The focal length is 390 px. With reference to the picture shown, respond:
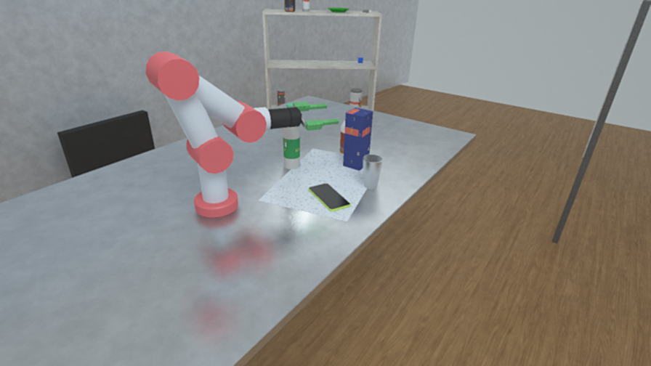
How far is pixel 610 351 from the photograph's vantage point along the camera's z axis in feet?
5.79

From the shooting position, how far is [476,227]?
260.1cm

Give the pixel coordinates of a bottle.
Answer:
(291,146)

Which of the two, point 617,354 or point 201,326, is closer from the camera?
point 201,326

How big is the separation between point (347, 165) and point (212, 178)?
0.52 metres

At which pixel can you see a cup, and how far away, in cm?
(371,170), 123.9 cm

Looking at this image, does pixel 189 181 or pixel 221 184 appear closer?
pixel 221 184

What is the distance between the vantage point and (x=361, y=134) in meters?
1.33

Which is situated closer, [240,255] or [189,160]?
[240,255]

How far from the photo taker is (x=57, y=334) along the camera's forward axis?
74.9 centimetres

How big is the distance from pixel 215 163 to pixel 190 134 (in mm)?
99

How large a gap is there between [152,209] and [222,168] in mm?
270

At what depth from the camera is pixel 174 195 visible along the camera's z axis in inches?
47.77

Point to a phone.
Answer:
(329, 197)

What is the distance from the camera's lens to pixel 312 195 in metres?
1.23

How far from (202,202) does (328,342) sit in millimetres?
1007

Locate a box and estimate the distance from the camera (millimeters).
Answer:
[357, 137], 1341 millimeters

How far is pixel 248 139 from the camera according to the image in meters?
1.11

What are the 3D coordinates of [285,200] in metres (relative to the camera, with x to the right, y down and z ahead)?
(-0.123, 0.055, 1.202)

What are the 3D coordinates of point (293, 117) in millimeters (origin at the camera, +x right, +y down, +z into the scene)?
(-97, -201, 1184)

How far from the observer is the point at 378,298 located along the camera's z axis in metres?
2.01
